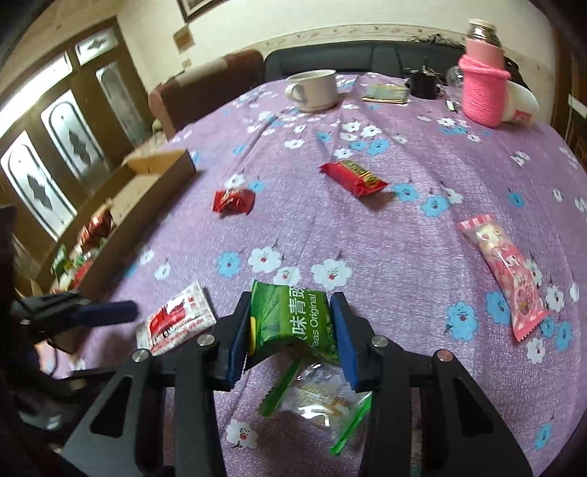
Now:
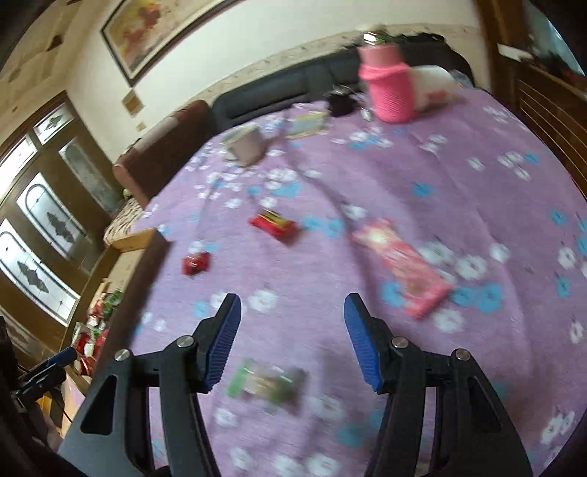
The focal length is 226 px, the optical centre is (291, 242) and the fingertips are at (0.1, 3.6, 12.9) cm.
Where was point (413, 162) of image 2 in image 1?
[504, 168]
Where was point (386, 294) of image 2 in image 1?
[489, 304]
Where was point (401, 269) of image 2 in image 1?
[516, 279]
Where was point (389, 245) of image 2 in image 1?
[502, 246]
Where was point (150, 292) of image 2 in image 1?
[159, 226]
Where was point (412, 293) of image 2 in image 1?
[520, 311]
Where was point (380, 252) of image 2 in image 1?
[489, 251]
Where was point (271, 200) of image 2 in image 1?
[346, 151]
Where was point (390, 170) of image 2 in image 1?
[485, 166]
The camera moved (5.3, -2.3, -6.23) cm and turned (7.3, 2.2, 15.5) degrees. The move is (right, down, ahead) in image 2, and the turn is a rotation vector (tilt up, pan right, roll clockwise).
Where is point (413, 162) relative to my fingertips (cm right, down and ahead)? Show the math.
Match in image 1: (504, 168)
Lens distortion: too large to triangulate
Depth by eye ≈ 24.0 cm
Right of the camera ≈ 15.2 cm
Down from the camera ≈ -10.0 cm
Offset = (right, down, depth) - fingertips = (15.2, -10.0, 24.0) - (0.1, 3.6, 12.9) = (15.1, -13.6, 11.1) cm
If I closed now, would that point be between the fingertips? no
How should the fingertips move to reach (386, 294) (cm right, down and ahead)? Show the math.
Match in image 1: (489, 304)
Lens distortion: too large to triangulate
Depth by eye ≈ 15.7 cm
Right of the camera ≈ 7.2 cm
Down from the camera ≈ 3.9 cm
Offset = (right, down, depth) - fingertips = (7.2, 3.9, 15.7) - (0.1, 3.6, 12.9) = (7.1, 0.3, 2.8) cm
If I closed now, would that point be between the fingertips? no
